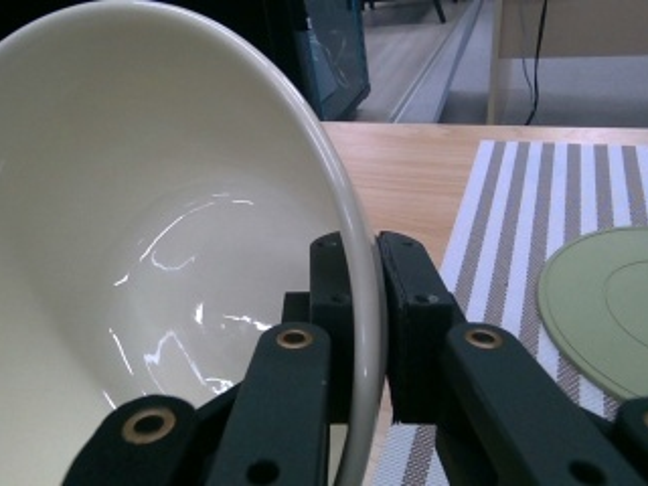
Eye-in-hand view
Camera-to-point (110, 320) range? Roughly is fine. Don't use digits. Seventeen centimetres.
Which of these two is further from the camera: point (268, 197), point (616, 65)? Point (616, 65).
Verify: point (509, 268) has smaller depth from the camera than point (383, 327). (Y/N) N.
